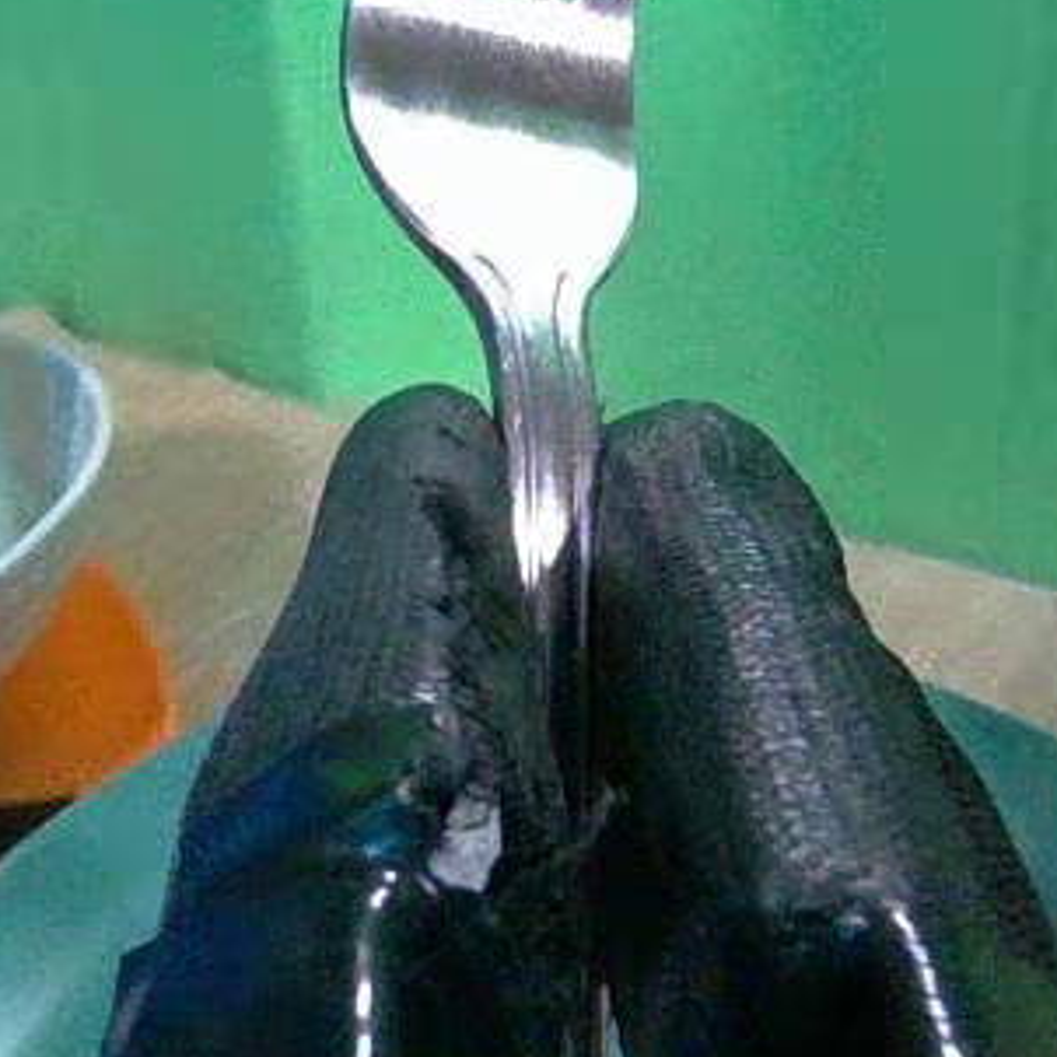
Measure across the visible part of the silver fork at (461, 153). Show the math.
Physical span ≈ 2.3 cm
Endpoints: (353, 142), (635, 171)
Apparent span = √((635 - 353)² + (171 - 142)²) = 283 px
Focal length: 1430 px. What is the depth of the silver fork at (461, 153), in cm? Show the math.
Distance = focal length · physical span / apparent span = 1430 · 2.3 / 283 = 11.6 cm
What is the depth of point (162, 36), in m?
0.415
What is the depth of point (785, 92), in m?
0.304
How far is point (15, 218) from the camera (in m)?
0.497
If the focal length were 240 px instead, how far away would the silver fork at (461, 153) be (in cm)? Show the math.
Distance = focal length · physical span / apparent span = 240 · 2.3 / 283 = 2.0 cm
